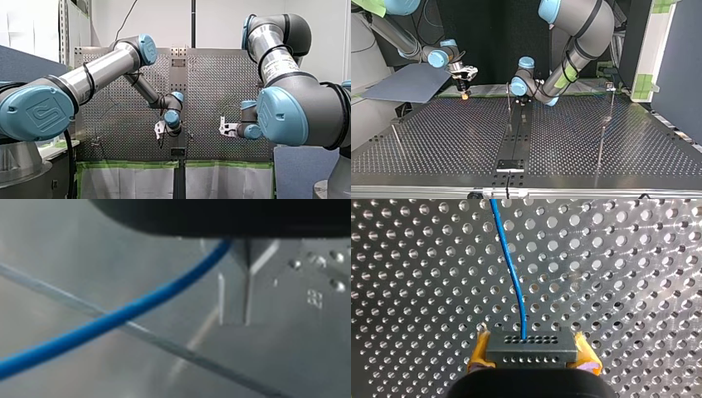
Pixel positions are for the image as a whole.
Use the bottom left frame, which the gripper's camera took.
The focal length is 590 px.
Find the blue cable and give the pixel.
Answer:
[24,355]

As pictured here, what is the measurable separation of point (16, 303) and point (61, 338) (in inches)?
0.70

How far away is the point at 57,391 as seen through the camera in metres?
0.152

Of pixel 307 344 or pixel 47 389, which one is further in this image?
pixel 307 344

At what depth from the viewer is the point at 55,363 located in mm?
158

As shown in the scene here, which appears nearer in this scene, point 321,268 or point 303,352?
point 303,352

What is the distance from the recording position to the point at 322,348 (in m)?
0.208

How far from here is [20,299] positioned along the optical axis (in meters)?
0.167

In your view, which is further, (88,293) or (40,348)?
(88,293)

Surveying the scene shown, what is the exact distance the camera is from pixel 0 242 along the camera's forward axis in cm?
17.8

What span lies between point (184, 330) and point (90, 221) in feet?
0.165

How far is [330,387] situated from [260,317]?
33 millimetres

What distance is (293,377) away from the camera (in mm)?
192

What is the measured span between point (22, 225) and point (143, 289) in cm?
4.2

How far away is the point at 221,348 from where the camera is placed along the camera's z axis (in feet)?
0.614

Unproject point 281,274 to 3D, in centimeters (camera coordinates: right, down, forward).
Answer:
(4.1, -0.9, 22.8)

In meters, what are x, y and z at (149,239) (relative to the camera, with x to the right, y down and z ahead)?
(-0.009, -0.021, 0.208)

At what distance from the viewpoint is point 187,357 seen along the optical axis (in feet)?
0.585
